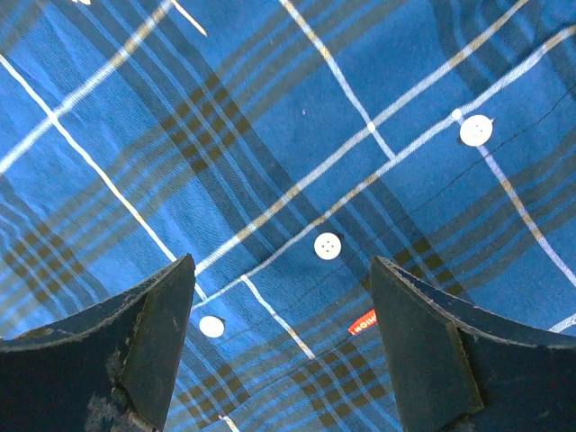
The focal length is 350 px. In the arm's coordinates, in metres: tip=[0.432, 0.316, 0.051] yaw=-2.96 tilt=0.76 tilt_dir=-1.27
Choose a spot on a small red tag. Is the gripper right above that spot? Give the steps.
Small red tag: at (362, 320)
Spot straight below the gripper: (287, 254)
Error right in the image ≈ 0.037 m
Error up in the image ≈ -0.034 m
Image right, in the arm's axes = (cos(yaw), sin(yaw)) = (cos(-2.96), sin(-2.96)) = (-0.984, -0.181)
Image up, in the arm's axes = (-sin(yaw), cos(yaw)) = (0.181, -0.984)
Move = error right × image right + error up × image up = 0.037 × (-0.984, -0.181) + (-0.034) × (0.181, -0.984) = (-0.043, 0.027) m
Target = tip + move = (0.432, 0.316) + (-0.043, 0.027) = (0.389, 0.343) m
Length of the move = √((-0.043)² + 0.027²) = 0.051 m
Lined up (within 0.02 m)? 0.051 ≥ 0.02, so no
